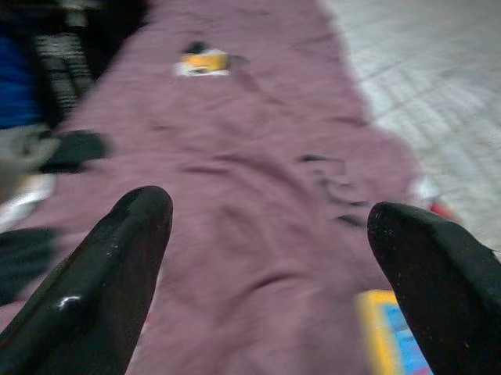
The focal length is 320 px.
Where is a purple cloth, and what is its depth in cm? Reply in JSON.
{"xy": [264, 273], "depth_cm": 18.8}
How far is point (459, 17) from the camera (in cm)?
90.0
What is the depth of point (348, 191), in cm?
28.7
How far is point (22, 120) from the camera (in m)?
1.035
